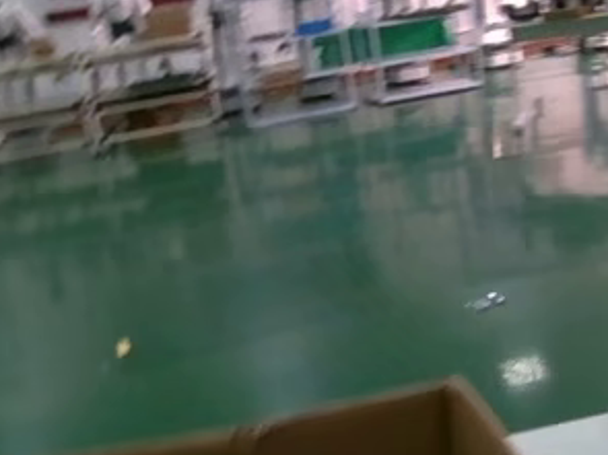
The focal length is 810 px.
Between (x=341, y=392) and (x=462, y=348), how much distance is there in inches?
17.45

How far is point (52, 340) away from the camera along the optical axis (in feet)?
10.73

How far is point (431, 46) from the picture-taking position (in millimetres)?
6801

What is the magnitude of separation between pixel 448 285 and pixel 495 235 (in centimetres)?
55.8

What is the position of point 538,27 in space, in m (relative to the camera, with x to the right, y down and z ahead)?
(1.335, -1.137, 4.609)

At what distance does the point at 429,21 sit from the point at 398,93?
25.84 inches

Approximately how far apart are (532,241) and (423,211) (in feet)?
2.43

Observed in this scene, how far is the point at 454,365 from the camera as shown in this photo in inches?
101.83

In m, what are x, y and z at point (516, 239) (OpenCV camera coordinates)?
(0.918, 0.053, 3.521)

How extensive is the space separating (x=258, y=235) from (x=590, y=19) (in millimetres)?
2228

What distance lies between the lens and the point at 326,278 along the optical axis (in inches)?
135.69

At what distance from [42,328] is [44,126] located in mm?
3770

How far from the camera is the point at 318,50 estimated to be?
271.50 inches

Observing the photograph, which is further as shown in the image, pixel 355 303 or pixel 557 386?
pixel 355 303

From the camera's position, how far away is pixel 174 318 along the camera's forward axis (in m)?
3.31

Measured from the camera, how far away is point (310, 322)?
3.07 metres

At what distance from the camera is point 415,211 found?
13.470 feet

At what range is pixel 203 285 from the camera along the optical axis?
358.4 centimetres

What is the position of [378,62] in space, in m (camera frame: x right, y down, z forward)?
(0.608, -1.355, 6.660)
